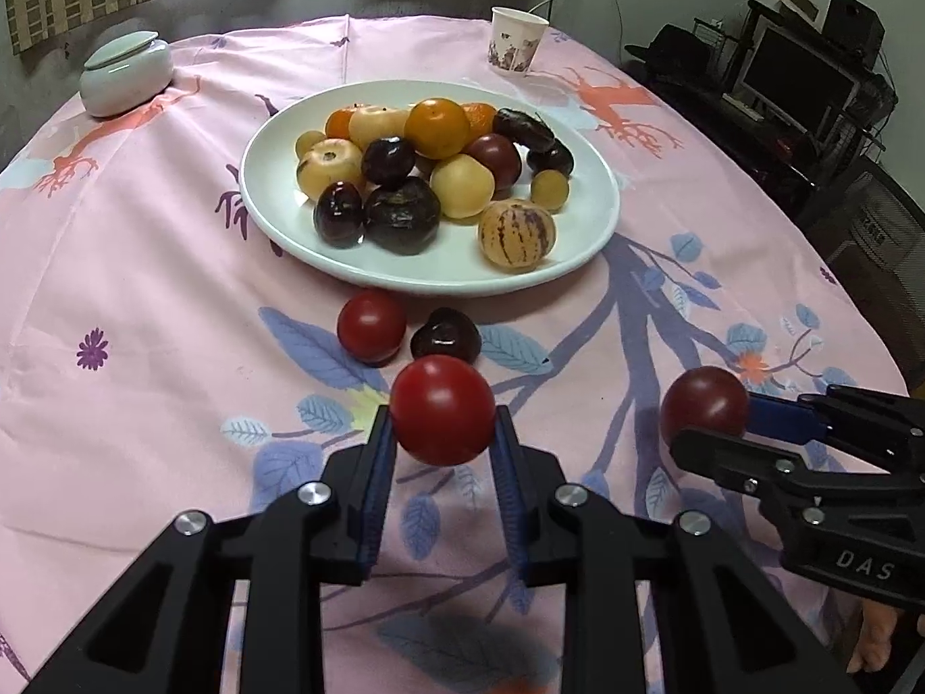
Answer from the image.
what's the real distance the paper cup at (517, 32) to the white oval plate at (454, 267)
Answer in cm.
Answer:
36.4
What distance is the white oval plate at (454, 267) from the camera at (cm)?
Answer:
22.9
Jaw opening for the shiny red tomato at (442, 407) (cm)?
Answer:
2.9
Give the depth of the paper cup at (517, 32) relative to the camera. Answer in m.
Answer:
0.408
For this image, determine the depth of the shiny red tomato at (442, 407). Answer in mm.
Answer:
104
